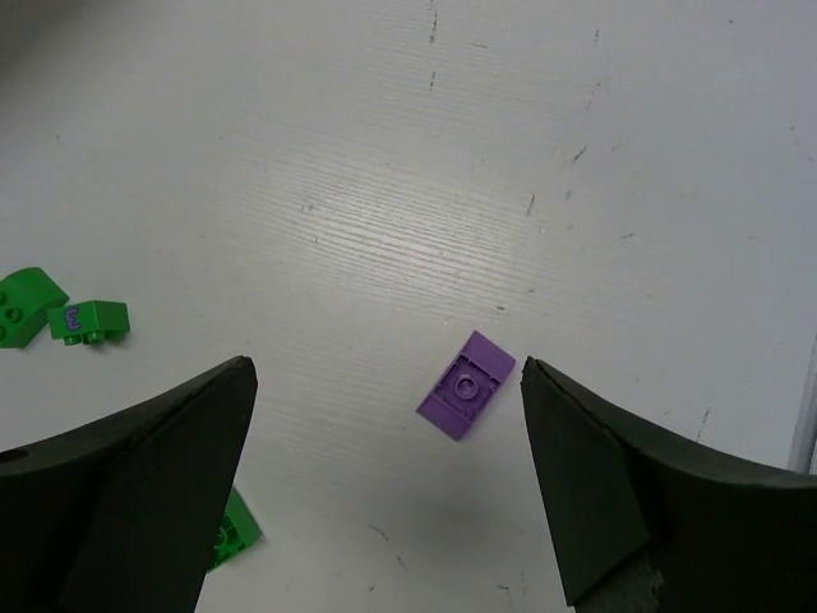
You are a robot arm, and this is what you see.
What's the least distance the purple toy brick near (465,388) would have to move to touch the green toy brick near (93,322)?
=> 7.7 in
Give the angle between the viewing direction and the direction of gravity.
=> 5 degrees
